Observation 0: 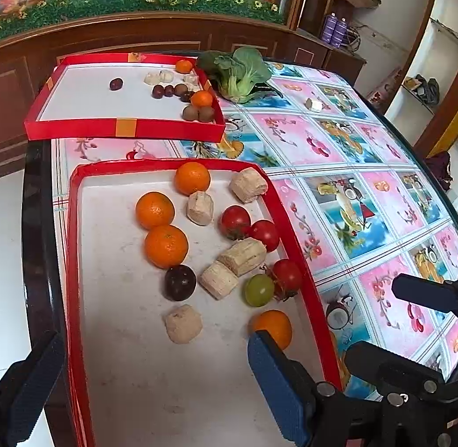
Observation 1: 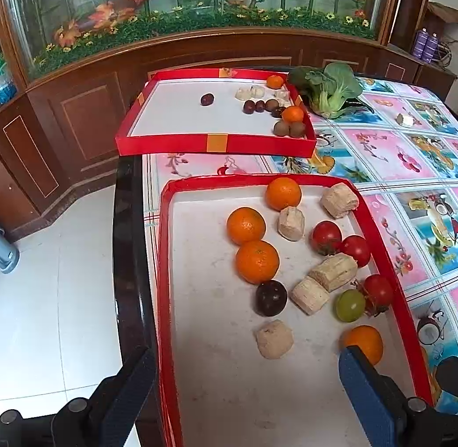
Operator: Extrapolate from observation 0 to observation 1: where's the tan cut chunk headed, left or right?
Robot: right
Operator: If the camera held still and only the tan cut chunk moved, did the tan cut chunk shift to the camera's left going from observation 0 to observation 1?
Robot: no
